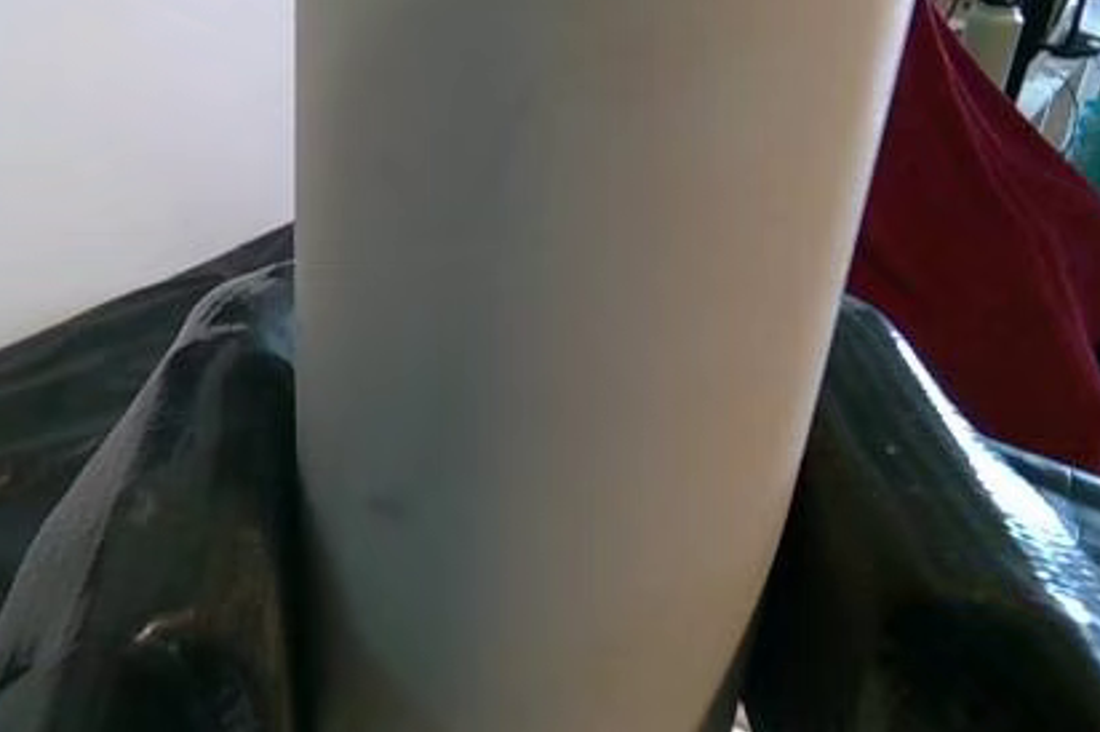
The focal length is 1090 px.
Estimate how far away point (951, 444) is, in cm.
6.2
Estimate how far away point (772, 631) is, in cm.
6.7
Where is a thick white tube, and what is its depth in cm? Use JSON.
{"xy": [708, 28], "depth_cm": 5.3}
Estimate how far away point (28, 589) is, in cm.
5.9
